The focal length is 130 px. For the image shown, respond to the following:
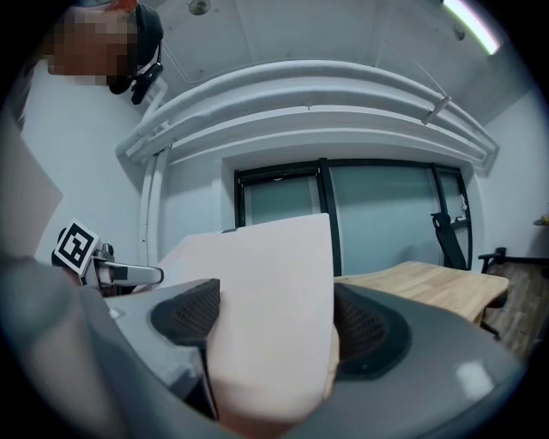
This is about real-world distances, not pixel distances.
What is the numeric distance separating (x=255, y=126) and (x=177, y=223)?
1.167m

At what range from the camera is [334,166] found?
1.272m

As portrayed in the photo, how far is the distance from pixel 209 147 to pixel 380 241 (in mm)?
1989

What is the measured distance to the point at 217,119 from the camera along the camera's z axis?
809 millimetres

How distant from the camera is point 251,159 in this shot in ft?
3.784

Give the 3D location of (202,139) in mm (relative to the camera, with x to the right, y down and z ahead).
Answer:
(-712, -773, 1043)

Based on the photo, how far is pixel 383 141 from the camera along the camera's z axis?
899 millimetres

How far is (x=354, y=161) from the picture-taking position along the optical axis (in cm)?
121.8

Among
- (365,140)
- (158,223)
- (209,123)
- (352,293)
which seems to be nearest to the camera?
(352,293)

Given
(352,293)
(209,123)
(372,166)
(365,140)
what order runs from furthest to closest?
(372,166) > (365,140) > (209,123) > (352,293)

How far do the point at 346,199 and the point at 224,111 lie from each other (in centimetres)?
134.4

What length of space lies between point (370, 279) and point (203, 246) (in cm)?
94.2

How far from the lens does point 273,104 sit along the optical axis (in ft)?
2.478

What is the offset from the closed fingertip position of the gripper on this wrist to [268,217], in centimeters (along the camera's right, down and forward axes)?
(-6.0, -6.8, 121.9)

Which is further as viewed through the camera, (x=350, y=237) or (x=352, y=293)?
(x=350, y=237)

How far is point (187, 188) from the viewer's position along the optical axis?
1.115 m

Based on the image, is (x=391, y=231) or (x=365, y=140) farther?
(x=391, y=231)

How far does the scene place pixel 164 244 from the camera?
1.084 meters

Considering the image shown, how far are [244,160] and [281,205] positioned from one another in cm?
57.4

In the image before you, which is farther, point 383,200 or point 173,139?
point 383,200

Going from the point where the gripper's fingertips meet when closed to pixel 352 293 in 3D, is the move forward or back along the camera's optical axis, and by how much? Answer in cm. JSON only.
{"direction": "back", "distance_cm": 4.5}

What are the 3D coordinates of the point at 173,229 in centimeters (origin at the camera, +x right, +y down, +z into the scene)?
(-100.3, 10.4, 108.5)

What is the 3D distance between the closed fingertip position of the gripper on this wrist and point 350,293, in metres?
0.067

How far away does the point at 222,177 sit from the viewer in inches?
42.48

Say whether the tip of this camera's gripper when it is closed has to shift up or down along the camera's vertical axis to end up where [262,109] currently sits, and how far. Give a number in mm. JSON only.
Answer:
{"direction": "up", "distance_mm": 864}

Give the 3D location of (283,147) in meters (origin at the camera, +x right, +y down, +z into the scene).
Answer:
(0.069, -0.605, 1.021)

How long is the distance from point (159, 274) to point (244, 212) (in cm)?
122.2
